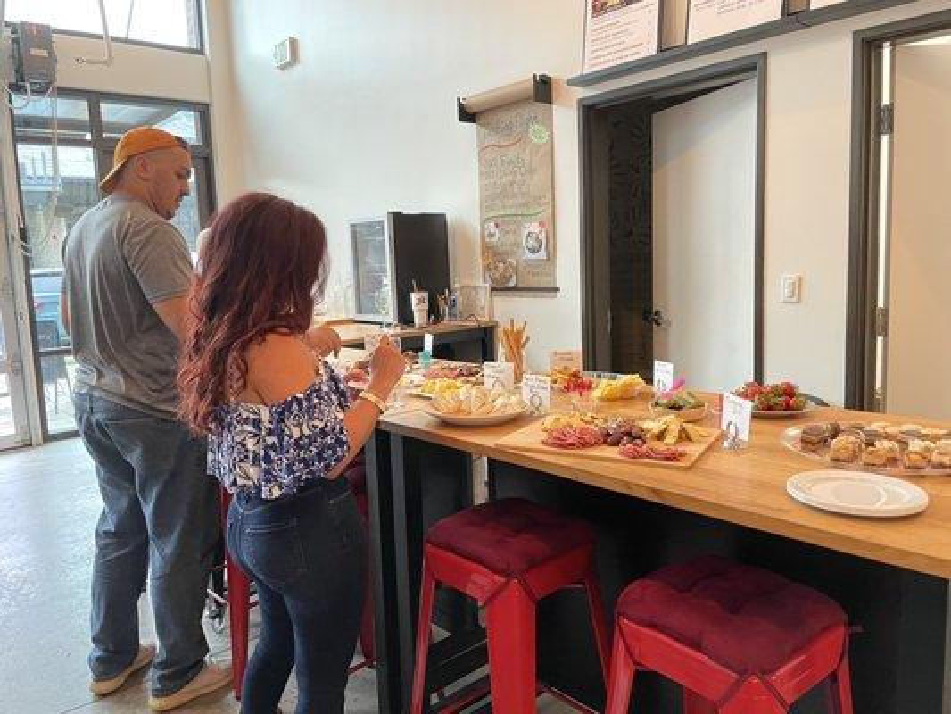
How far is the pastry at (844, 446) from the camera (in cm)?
137.6
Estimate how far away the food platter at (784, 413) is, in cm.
173.4
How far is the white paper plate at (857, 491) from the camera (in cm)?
117.8
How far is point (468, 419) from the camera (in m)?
1.748
